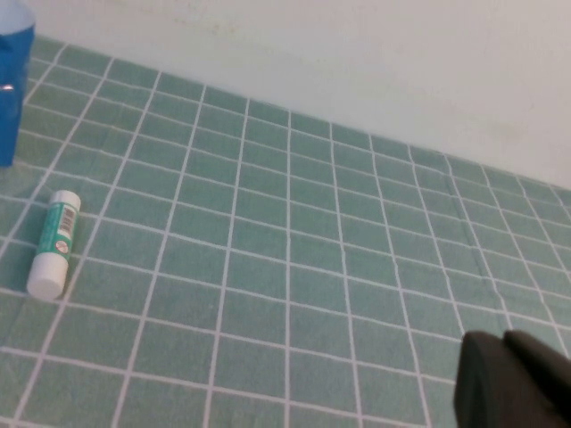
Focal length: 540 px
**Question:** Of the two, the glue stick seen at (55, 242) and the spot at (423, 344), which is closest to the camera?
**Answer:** The glue stick seen at (55, 242)

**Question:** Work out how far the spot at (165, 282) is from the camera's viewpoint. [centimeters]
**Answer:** 37.9 centimeters

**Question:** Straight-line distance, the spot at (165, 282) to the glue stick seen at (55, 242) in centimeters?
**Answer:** 7.6 centimeters

